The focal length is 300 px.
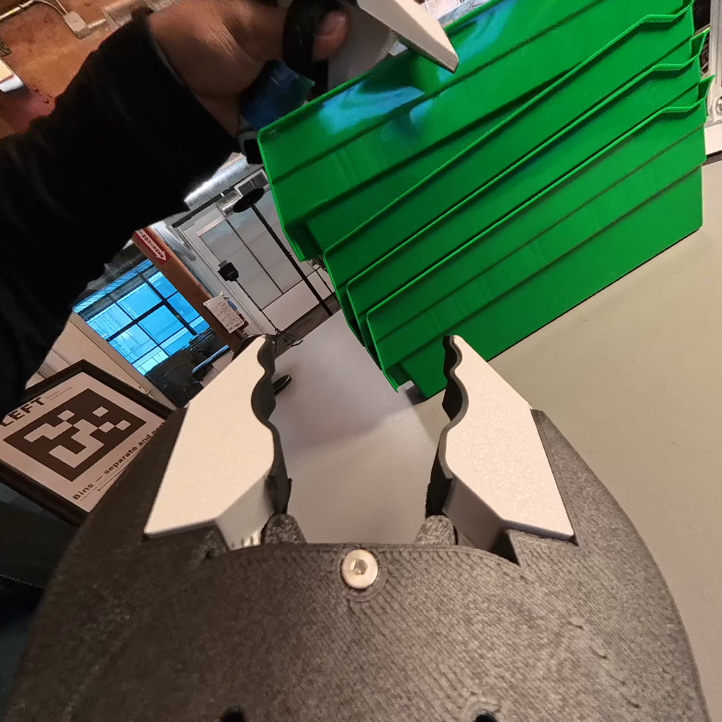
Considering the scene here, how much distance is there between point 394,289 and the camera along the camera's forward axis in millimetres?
223

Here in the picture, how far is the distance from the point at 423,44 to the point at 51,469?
78.3 cm

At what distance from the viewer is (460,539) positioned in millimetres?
72

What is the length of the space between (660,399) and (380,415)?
0.200 meters

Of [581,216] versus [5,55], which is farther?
[5,55]

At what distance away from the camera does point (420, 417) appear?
262mm

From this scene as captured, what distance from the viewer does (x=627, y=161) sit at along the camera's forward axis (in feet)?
0.704

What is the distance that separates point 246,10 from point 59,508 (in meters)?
0.705

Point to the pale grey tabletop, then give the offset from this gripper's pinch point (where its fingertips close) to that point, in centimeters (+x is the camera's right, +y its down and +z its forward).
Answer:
[586,410], offset (13.3, 4.4, 2.4)

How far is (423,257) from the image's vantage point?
0.714 feet

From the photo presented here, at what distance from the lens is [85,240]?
0.273 m

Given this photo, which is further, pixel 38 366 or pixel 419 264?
pixel 38 366

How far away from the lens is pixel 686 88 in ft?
0.667

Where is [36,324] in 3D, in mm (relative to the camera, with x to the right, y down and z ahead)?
(-324, -36, 302)

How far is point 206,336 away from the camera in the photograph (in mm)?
4720

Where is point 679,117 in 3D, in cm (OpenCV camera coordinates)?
(21.9, -16.7, 20.9)

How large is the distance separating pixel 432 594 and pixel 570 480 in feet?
0.147
